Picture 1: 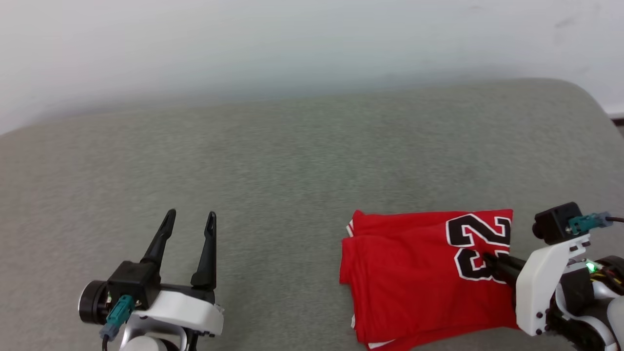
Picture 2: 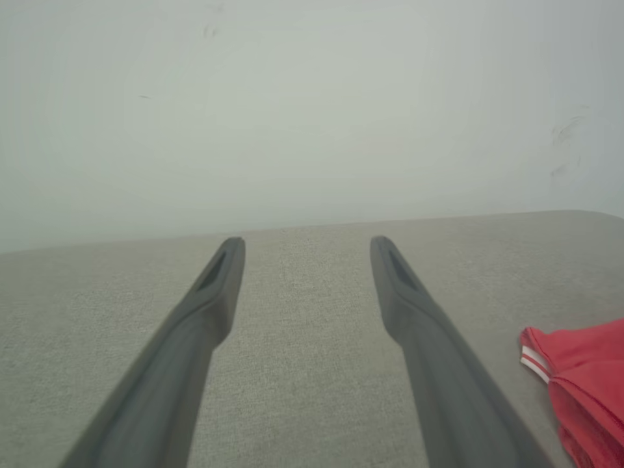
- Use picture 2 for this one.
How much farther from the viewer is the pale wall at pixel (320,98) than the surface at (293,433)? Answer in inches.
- Roughly 13.1 inches.
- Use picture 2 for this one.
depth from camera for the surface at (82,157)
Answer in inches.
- The camera is 20.3 inches from the surface at (82,157).
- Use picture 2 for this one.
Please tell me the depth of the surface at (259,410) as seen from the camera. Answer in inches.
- Approximately 8.6 inches.
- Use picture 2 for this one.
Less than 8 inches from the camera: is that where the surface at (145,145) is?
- no
